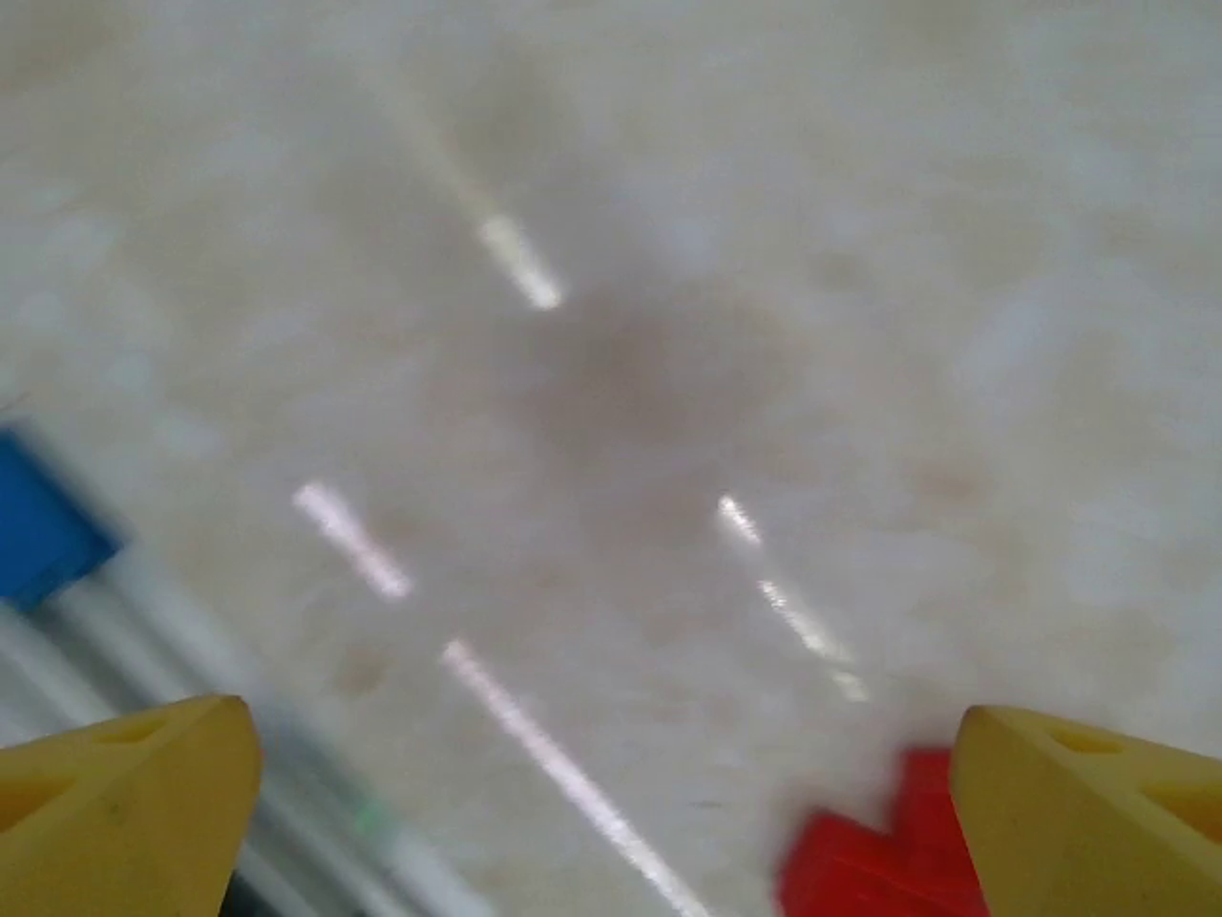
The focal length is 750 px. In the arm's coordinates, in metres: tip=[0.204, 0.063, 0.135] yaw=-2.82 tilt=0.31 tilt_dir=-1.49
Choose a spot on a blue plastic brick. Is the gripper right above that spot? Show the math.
Blue plastic brick: pixel (52, 543)
Spot straight below the gripper: (571, 521)
Error right in the image ≈ -0.140 m
Error up in the image ≈ -0.003 m
Image right, in the arm's axes = (cos(yaw), sin(yaw)) = (cos(-2.82), sin(-2.82)) = (-0.949, -0.316)
Image up, in the arm's axes = (-sin(yaw), cos(yaw)) = (0.316, -0.949)
Move = error right × image right + error up × image up = -0.140 × (-0.949, -0.316) + (-0.003) × (0.316, -0.949) = (0.132, 0.047) m
Target = tip + move = (0.204, 0.063) + (0.132, 0.047) = (0.336, 0.110) m
Length of the move = √(0.132² + 0.047²) = 0.140 m
Lined up (within 0.02 m)? 0.140 ≥ 0.02, so no
